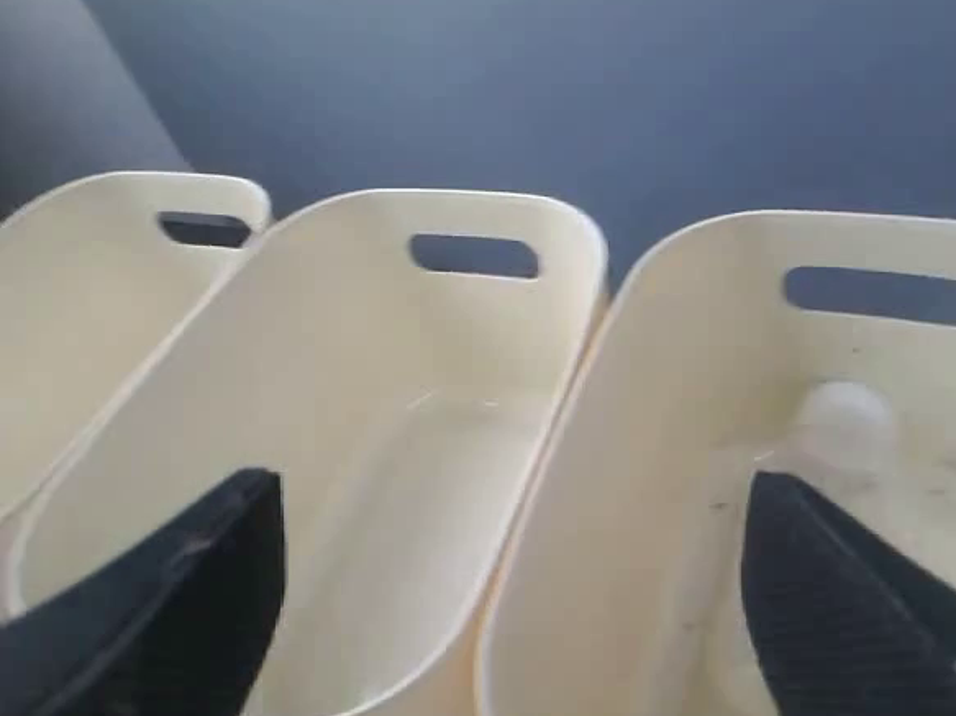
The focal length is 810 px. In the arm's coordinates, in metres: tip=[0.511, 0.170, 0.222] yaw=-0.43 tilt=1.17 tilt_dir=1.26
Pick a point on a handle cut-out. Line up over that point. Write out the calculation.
Handle cut-out: pixel (435, 251)
Spot straight below the gripper: below the picture
Offset right in the picture ≈ -0.093 m
Offset up in the picture ≈ 0.281 m
Picture right, in the arm's axes = (cos(yaw), sin(yaw)) = (cos(-0.43), sin(-0.43)) = (0.909, -0.417)
Picture up, in the arm's axes = (-sin(yaw), cos(yaw)) = (0.417, 0.909)
Move = offset right × picture right + offset up × picture up = -0.093 × (0.909, -0.417) + 0.281 × (0.417, 0.909) = (0.033, 0.294) m
New position = tip + move = (0.511, 0.170) + (0.033, 0.294) = (0.544, 0.464) m
Distance to move = √(0.033² + 0.294²) = 0.296 m
Lined up before the move (within 0.02 m)? 0.296 ≥ 0.02, so no
